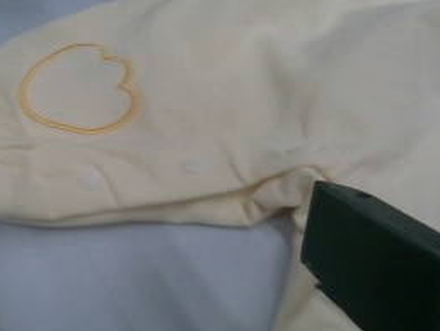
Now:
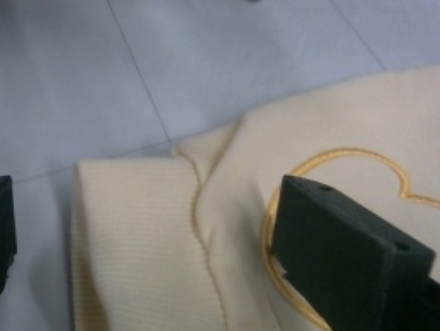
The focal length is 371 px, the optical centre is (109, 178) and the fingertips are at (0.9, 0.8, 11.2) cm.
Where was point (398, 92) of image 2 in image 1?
[108, 12]
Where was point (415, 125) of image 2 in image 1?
[114, 26]
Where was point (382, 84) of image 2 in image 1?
[97, 9]
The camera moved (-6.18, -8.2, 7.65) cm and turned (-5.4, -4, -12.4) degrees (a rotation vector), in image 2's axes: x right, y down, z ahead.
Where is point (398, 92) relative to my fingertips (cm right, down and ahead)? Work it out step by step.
In image 1: (108, 12)
Lens distortion: small
Corrected for the turn = (108, 12) rotated by (5.4, 4, 12.4) degrees = (176, -26)
Shift in x = 176 - 398 = -222 px
Pixels from centre = 176 - 109 = 67 px
Depth = (focal length * move right - pixels from centre * move ahead) / shift = (371 * (-6.18) - 67 * 7.65) / (-222) = (-2292.78 - 512.55) / (-222) = -2805.33 / (-222) = 12.6 cm
Right of the camera = (x - centre x) * depth / focal length = (398 - 109) * 12.6 / 371 = 9.8 cm
Down from the camera = (y - centre y) * depth / focal length = (92 - 178) * 12.6 / 371 = -2.9 cm
Offset = (right, down, depth) - fingertips = (9.8, -2.9, 12.6) - (0.9, 0.8, 11.2) = (8.9, -3.7, 1.4) cm
Between the fingers? no
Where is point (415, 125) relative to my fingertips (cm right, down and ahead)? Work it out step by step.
In image 1: (114, 26)
Lens distortion: small
Corrected for the turn = (114, 26) rotated by (5.4, 4, 12.4) degrees = (179, -10)
Shift in x = 179 - 415 = -236 px
Pixels from centre = 179 - 109 = 70 px
Depth = (focal length * move right - pixels from centre * move ahead) / shift = (371 * (-6.18) - 70 * 7.65) / (-236) = (-2292.78 - 535.5) / (-236) = -2828.28 / (-236) = 12.0 cm
Right of the camera = (x - centre x) * depth / focal length = (415 - 109) * 12.0 / 371 = 9.9 cm
Down from the camera = (y - centre y) * depth / focal length = (125 - 178) * 12.0 / 371 = -1.7 cm
Offset = (right, down, depth) - fingertips = (9.9, -1.7, 12.0) - (0.9, 0.8, 11.2) = (9.0, -2.5, 0.8) cm
Between the fingers? no
